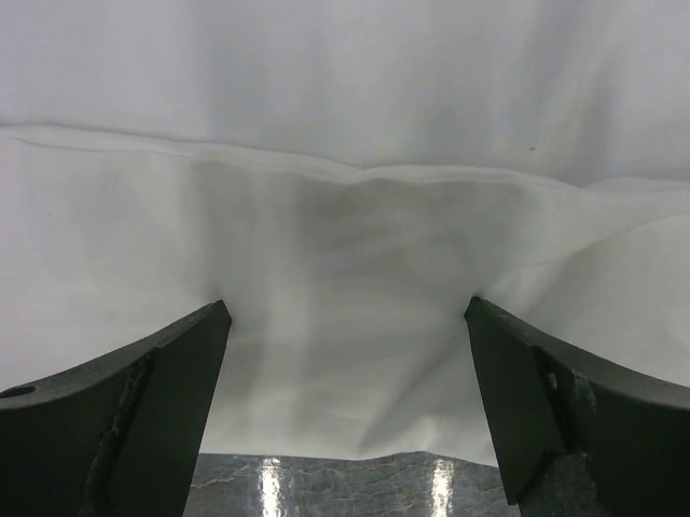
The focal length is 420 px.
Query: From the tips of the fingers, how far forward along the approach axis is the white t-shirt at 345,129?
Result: 4 cm
